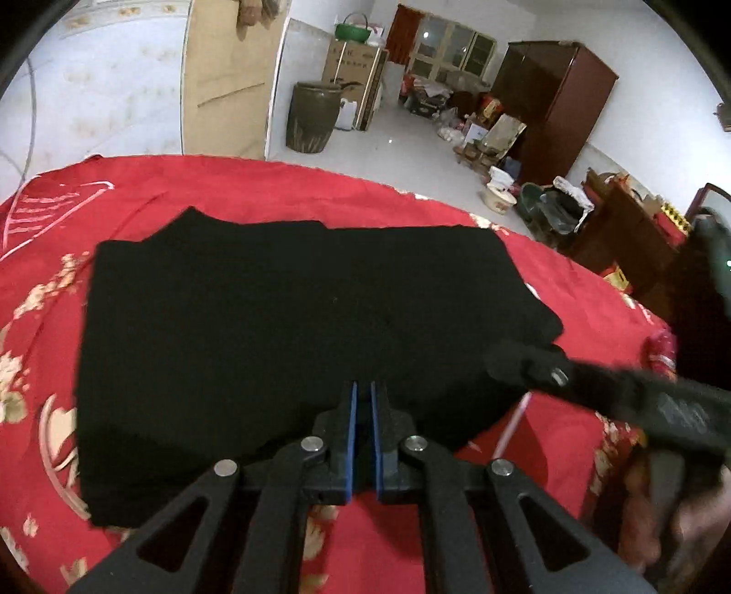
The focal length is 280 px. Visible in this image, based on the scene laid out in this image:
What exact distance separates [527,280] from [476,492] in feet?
1.019

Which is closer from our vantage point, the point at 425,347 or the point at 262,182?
the point at 425,347

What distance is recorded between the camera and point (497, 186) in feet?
5.777

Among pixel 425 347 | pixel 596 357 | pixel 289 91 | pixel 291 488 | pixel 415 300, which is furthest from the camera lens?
pixel 289 91

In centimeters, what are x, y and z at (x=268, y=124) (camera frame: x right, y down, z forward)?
(-52.2, -106.7, 126.5)

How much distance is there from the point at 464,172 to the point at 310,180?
2384 millimetres

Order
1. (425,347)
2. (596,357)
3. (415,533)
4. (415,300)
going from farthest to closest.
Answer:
(596,357) → (415,300) → (425,347) → (415,533)

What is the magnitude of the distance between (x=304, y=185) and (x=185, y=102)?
0.697 m

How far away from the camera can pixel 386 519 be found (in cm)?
13.0

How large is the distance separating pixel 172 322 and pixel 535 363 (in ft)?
0.613

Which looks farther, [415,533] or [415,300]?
[415,300]

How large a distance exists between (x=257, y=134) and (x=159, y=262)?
1.438 meters

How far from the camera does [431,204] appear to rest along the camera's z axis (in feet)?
1.224

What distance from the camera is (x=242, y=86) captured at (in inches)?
32.23

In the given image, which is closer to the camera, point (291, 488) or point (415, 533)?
point (291, 488)

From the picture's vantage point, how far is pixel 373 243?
23.2cm

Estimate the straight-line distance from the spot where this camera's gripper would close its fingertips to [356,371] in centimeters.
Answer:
3.4

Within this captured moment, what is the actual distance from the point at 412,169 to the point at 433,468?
7.076ft

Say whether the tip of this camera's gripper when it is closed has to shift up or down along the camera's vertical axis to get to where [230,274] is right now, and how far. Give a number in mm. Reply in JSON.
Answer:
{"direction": "up", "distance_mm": 61}

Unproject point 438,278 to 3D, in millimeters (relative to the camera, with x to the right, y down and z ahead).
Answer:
(64, -30, 225)

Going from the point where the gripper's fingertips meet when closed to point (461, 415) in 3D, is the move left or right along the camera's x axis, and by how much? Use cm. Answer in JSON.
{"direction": "right", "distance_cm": 6.5}

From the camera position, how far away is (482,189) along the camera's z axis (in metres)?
2.027

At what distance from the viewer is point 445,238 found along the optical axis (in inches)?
10.13

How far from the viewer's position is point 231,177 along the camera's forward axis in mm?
299

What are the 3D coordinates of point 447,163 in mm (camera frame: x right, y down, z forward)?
(795, -1372, 2223)

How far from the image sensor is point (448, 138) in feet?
9.092

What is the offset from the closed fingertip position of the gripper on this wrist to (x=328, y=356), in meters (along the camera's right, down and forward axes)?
(-0.019, -0.010, 0.034)
